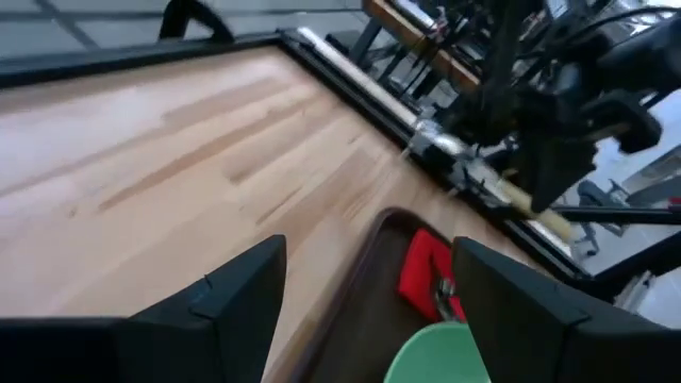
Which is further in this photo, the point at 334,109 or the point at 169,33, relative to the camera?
the point at 334,109

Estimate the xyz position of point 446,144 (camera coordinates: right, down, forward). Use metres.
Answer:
(0.176, -0.086, 0.584)

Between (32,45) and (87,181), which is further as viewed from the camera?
(32,45)

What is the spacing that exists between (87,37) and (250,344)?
2204mm

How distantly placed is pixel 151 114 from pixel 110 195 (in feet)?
0.389

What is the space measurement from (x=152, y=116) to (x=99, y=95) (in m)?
0.050

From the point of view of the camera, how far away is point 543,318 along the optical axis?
0.065 metres

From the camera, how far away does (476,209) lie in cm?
61.8

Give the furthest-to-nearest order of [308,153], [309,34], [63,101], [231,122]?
1. [309,34]
2. [308,153]
3. [231,122]
4. [63,101]

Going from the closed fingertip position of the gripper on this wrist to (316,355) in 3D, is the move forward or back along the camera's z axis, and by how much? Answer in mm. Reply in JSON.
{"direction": "forward", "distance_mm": 167}

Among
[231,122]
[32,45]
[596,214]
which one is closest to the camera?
[231,122]

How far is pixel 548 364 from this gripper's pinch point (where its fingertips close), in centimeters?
5.5

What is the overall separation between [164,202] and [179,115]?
0.418ft

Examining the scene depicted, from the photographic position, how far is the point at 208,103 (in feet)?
1.383

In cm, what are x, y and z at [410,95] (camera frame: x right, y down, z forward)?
(54.8, -80.9, 279.9)

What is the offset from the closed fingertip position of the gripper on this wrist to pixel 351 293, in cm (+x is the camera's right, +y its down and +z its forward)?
(-0.1, 7.9, 23.3)

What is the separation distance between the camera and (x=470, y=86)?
1.458 metres

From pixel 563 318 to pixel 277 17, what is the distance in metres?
3.573

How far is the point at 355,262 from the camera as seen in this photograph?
0.363 metres

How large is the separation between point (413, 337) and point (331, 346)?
7.1 cm

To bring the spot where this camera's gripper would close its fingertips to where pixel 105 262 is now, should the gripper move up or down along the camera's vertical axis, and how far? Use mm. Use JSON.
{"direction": "down", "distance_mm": 30}

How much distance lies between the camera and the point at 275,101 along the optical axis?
1.664 ft

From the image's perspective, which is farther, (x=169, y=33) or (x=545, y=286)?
(x=169, y=33)

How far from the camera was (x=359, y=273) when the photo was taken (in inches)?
14.17

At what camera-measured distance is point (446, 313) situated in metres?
0.383

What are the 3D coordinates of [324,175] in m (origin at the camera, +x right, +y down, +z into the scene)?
(-0.024, -0.026, 0.451)

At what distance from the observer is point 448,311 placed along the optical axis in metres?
0.387
